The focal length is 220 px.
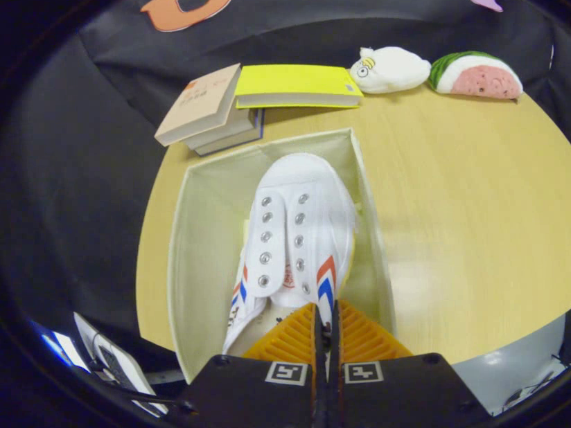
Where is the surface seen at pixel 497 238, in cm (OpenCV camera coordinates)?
(31.2, 4.6, 21.9)

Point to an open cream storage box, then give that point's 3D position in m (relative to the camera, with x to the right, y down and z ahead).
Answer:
(204, 227), at (-0.098, 0.018, 0.256)

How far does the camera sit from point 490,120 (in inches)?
11.53

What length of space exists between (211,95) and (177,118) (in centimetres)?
8.8

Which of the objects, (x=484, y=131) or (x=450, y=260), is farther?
(x=484, y=131)

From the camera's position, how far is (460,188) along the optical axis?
0.908ft

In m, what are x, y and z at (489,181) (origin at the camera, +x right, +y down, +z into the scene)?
(0.340, -0.065, 0.255)

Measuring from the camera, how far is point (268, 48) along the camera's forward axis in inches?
19.08

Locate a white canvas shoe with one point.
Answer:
(294, 233)

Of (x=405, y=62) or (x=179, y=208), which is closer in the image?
(x=179, y=208)

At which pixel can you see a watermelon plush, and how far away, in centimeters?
(477, 75), 25.2 centimeters

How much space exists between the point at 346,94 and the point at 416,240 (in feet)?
1.164

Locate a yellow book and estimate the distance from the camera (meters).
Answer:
(297,85), 0.381 meters

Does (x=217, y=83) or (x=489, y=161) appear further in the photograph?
(x=217, y=83)

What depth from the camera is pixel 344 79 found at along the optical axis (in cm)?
41.7

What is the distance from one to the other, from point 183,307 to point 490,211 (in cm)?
44.4

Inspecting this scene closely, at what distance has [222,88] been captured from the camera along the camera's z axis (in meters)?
0.388

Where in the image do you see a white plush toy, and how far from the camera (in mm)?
(389,68), 335 mm

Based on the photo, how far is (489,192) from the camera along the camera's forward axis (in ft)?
0.819

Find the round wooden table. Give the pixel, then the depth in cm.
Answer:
(488, 220), 23.6 cm

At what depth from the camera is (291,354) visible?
8.6 cm

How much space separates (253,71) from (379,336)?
55.6 cm

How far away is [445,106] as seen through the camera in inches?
13.76
